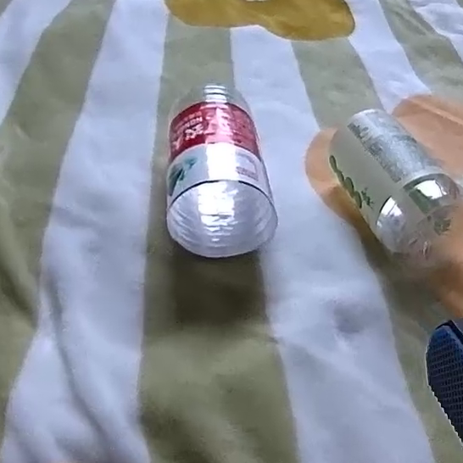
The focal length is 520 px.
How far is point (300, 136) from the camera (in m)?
0.43
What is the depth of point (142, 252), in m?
0.32
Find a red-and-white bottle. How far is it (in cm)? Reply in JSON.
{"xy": [221, 213], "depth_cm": 29.9}
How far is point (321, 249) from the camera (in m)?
0.32
